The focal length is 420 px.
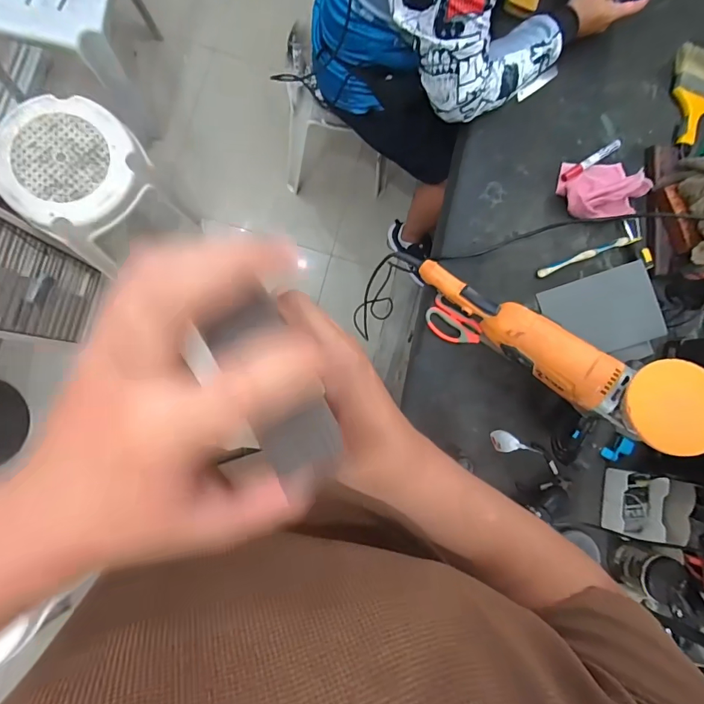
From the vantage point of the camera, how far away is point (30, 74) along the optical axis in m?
1.328

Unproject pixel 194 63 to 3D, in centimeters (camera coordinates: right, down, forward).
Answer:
(-53.3, -97.4, 140.2)

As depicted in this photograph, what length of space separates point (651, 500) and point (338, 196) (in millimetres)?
1230

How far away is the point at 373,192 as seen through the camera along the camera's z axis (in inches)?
58.79

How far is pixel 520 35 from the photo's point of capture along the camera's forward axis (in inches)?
28.15

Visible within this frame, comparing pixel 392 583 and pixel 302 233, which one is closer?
pixel 392 583

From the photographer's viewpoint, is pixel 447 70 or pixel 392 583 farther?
pixel 447 70

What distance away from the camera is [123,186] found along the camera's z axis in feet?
3.266

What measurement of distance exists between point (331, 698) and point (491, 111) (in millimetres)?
862

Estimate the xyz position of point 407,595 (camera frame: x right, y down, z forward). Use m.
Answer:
(0.032, 0.141, 0.239)

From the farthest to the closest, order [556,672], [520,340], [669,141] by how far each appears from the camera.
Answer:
1. [669,141]
2. [520,340]
3. [556,672]

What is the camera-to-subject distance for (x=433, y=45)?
645 millimetres

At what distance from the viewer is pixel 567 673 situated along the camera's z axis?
20.4 centimetres

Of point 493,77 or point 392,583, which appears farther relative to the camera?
point 493,77

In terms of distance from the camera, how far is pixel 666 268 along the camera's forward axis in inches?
30.28

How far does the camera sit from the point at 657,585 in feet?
2.043

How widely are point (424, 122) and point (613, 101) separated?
1.220 feet

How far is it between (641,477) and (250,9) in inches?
70.59

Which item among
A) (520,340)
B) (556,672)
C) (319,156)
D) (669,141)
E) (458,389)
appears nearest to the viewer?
(556,672)

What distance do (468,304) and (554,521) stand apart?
383 millimetres

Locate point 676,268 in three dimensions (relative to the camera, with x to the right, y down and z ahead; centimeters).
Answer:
(58.9, -15.2, 75.6)

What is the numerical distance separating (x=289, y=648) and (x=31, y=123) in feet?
4.065

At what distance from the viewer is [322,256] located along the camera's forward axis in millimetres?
1485
